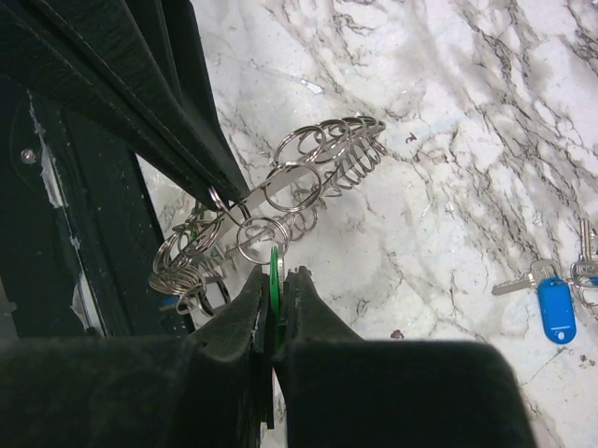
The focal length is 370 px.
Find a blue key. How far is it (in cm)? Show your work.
Pixel: (559, 327)
Edges: (552, 277), (562, 343)
Size in the image = sqrt((562 - 552)^2 + (343 - 277)^2) = 67 px
Physical size: about 4.9 cm
Distance = focal length * physical size / size in the image = 370 * 4.9 / 67 = 27.1 cm
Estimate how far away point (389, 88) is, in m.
0.294
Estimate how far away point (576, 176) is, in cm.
28.2
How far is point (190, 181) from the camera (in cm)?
11.5
